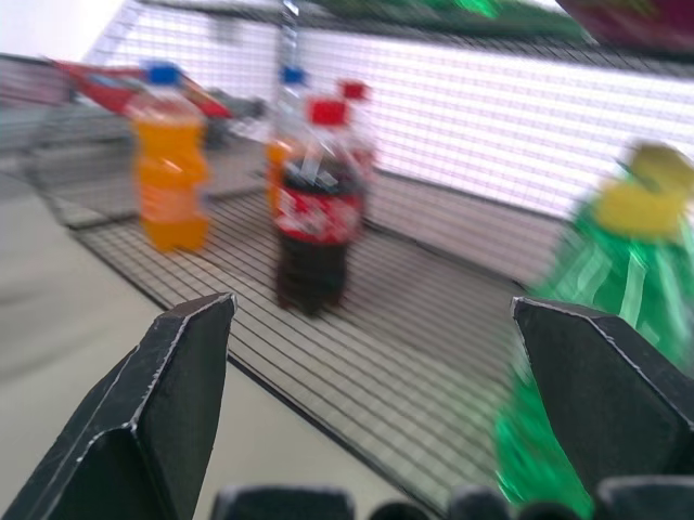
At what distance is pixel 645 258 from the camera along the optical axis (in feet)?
0.51

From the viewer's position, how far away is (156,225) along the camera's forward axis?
14.37 inches

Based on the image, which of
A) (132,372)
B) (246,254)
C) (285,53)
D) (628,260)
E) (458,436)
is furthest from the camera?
(285,53)

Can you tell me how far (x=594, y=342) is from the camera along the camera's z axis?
0.07m

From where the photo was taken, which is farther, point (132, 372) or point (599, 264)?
point (599, 264)

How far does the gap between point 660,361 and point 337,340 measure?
26.2 centimetres

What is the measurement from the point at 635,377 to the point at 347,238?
0.25m

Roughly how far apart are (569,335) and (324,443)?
7.16 inches

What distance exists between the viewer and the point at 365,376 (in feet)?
0.94

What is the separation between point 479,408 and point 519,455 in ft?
0.24

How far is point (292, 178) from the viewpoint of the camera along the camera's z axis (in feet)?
0.97

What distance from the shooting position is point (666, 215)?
0.15 metres

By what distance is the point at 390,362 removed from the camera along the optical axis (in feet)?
1.00

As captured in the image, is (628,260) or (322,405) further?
(322,405)

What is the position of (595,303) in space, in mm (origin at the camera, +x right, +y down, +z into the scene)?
(98, 18, 164)

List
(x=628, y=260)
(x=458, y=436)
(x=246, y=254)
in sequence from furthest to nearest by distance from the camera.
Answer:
(x=246, y=254) → (x=458, y=436) → (x=628, y=260)

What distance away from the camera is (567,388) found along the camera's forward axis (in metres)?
0.08

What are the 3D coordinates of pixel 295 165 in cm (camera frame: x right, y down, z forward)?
(-3.2, -6.5, 29.7)

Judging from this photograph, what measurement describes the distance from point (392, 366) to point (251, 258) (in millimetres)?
181

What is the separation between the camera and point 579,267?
0.554 feet

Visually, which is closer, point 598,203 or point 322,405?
point 598,203

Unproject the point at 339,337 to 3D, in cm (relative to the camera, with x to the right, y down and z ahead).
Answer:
(-0.1, 5.9, 32.4)

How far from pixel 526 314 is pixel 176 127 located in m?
0.33
